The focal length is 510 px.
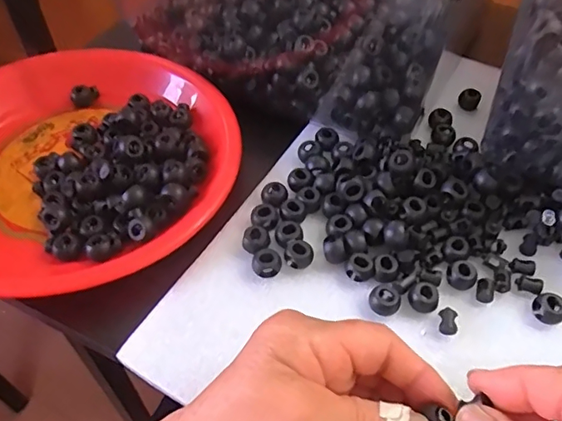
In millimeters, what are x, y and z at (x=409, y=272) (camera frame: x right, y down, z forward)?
(77, 38, 309)

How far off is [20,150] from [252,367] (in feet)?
0.919

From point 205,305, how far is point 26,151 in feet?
0.644

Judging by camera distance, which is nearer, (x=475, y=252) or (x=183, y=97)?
(x=475, y=252)

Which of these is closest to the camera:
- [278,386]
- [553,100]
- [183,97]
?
[278,386]

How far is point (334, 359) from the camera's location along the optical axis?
21.3 cm

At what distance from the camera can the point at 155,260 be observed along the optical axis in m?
0.306

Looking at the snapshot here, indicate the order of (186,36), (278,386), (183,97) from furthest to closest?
(186,36) → (183,97) → (278,386)

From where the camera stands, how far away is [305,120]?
400mm

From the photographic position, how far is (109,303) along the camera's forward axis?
29.9 centimetres

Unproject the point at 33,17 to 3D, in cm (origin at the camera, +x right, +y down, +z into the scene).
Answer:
(-34.5, -27.0, 72.1)

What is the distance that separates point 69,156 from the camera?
36.3cm

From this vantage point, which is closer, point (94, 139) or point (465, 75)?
point (94, 139)

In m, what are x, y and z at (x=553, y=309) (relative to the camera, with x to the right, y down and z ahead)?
(0.155, 0.056, 0.292)

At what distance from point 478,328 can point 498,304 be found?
0.021m

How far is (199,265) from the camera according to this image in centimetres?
31.8

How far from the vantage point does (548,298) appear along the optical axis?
0.294m

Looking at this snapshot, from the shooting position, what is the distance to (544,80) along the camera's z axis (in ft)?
0.990

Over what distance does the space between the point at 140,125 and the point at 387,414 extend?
269 millimetres

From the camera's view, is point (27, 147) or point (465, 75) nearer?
point (27, 147)

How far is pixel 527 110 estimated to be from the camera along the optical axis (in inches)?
12.39

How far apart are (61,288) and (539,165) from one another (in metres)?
0.307

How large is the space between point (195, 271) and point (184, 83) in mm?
141
